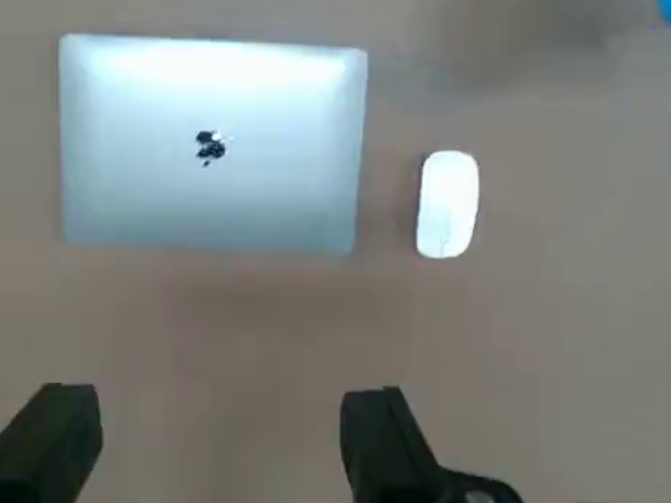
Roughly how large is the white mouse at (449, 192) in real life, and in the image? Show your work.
Real size ≈ 11.0 cm
Edges: (443, 257), (453, 152)
Size in pixels = √((453 − 443)² + (257 − 152)²) = 105 px
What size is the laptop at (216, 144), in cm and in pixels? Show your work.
Real size ≈ 30.5 cm
Edges: (61, 138), (360, 150)
Size in pixels = √((360 − 61)² + (150 − 138)²) = 299 px
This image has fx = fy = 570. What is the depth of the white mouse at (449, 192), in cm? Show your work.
Depth = focal length × real size / size in pixels = 570 × 11.0 / 105 = 59.7 cm
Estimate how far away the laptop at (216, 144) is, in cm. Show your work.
Depth = focal length × real size / size in pixels = 570 × 30.5 / 299 = 58.1 cm
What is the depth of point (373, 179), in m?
0.59
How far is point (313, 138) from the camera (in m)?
0.58
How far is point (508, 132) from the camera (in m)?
0.58
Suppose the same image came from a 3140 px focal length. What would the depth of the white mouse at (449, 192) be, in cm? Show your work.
Depth = focal length × real size / size in pixels = 3140 × 11.0 / 105 = 329.0 cm
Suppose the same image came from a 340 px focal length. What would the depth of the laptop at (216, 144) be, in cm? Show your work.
Depth = focal length × real size / size in pixels = 340 × 30.5 / 299 = 34.7 cm
